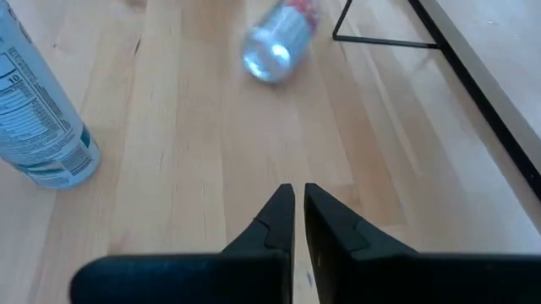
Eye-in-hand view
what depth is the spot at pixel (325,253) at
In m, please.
About 0.079m.
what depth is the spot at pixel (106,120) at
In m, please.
About 0.281m.
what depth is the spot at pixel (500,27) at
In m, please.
About 0.234m.
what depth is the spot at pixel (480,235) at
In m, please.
About 0.292m.
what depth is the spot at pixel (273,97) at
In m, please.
About 0.341m.
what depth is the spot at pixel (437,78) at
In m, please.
About 0.429m.
